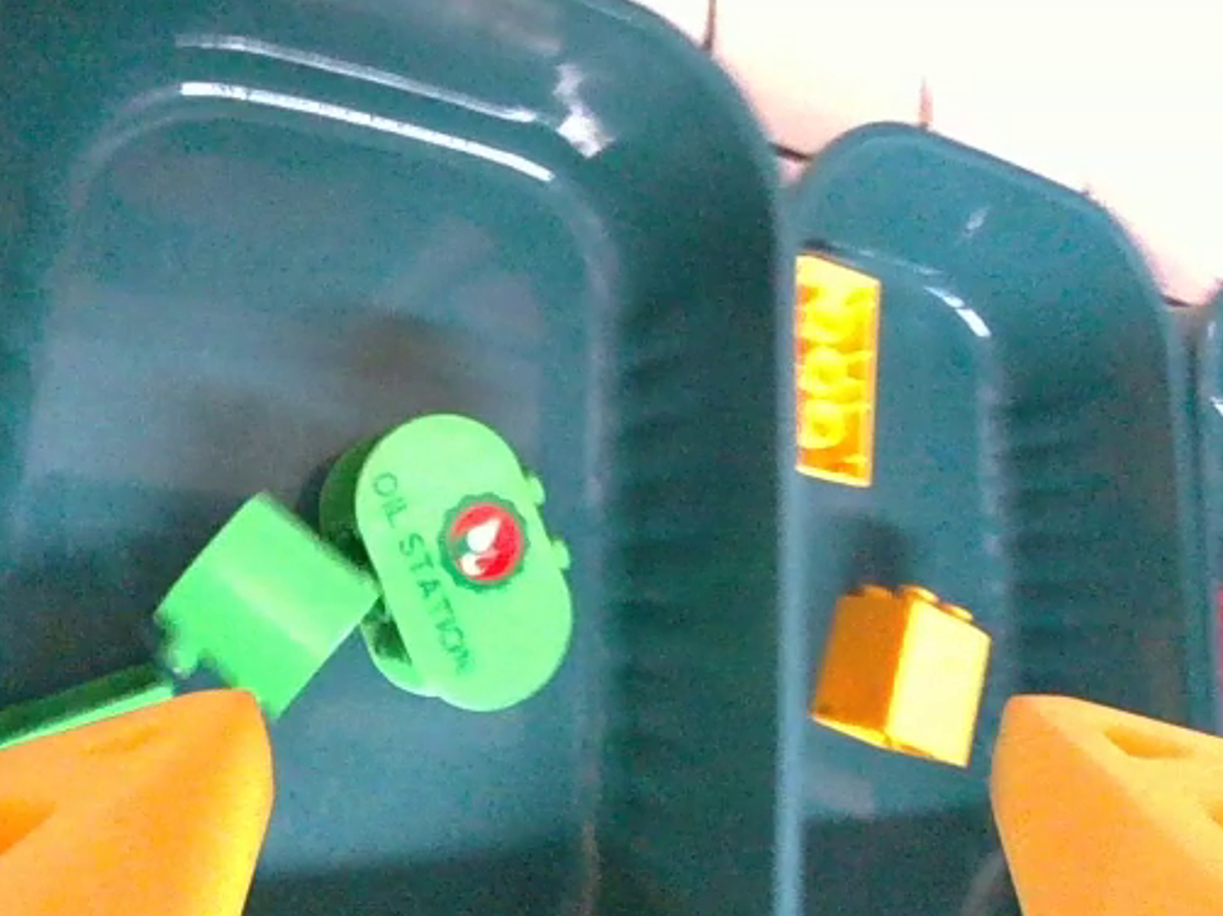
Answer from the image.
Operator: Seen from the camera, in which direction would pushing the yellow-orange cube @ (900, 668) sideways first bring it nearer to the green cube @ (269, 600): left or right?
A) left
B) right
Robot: A
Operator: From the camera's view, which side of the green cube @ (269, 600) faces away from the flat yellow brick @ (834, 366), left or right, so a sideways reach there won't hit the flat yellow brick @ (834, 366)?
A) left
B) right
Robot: A
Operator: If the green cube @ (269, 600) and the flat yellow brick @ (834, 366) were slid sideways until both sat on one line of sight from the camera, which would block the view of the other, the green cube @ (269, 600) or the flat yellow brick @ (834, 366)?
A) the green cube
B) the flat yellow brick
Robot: A
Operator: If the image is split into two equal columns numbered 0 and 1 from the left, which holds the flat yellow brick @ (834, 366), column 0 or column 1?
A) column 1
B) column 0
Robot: A
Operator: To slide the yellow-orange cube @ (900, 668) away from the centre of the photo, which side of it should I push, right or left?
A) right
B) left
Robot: B
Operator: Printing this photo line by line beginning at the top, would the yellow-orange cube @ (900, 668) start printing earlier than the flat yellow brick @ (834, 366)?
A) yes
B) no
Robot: B
